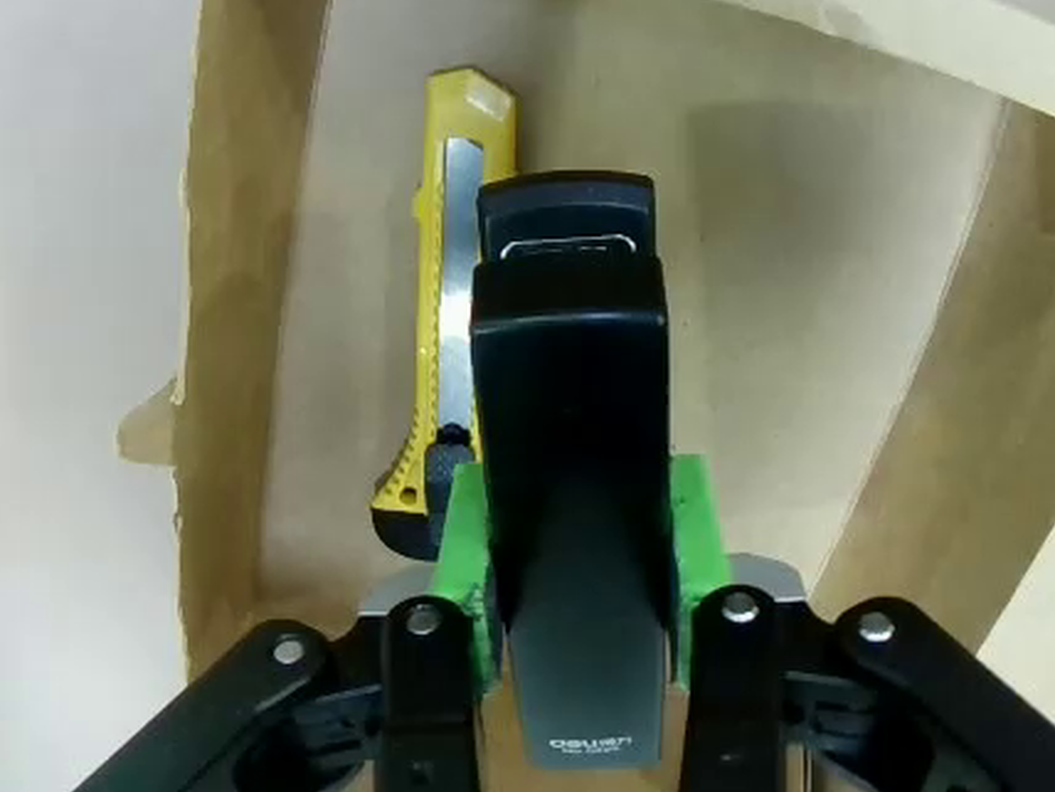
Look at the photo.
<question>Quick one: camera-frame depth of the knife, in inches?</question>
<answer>About 9.3 inches.</answer>
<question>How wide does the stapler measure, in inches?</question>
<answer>It's about 1.0 inches across.</answer>
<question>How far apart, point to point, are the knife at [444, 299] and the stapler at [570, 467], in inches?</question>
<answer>I'd say 4.8 inches.</answer>
